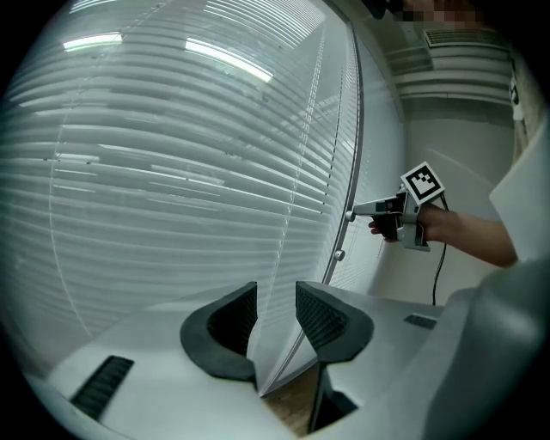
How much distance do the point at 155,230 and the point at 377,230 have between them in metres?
0.428

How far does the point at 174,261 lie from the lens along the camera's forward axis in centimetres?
14.0

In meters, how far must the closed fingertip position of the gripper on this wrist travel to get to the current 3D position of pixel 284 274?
0.160

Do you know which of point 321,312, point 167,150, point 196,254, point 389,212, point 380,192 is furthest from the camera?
point 380,192

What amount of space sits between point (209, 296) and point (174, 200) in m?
0.151

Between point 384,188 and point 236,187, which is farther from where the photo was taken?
point 384,188

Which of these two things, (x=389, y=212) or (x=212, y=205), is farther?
(x=389, y=212)

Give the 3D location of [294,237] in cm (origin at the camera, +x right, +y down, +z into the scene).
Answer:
(3.6, 3.4, 25.3)

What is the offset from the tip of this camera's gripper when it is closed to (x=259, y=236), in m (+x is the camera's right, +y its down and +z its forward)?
(-0.035, -0.027, 0.097)

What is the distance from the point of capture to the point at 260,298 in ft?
0.774

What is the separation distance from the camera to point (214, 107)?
0.413 ft

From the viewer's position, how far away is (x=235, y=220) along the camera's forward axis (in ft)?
0.584

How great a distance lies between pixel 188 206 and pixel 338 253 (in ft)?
1.162

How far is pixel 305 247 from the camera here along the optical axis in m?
0.280

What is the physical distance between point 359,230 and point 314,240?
293 mm

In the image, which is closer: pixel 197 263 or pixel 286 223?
pixel 197 263

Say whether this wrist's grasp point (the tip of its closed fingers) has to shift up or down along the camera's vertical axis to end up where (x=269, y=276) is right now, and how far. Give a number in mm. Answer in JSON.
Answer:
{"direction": "down", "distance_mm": 54}

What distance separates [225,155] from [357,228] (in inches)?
19.25

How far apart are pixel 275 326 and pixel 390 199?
408 millimetres

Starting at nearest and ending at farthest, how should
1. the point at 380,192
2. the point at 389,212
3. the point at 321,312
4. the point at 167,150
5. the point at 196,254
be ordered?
1. the point at 321,312
2. the point at 167,150
3. the point at 196,254
4. the point at 389,212
5. the point at 380,192

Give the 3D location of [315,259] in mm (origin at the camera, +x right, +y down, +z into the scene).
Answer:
(100, 100, 314)

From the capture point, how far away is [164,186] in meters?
0.119

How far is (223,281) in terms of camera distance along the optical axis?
7.25 inches

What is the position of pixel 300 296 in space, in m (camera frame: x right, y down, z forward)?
(0.019, 0.060, 0.091)

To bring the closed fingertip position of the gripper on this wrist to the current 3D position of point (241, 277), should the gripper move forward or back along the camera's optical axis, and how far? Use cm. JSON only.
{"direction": "forward", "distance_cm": 9.2}

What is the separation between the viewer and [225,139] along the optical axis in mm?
146

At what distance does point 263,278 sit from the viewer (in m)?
0.230
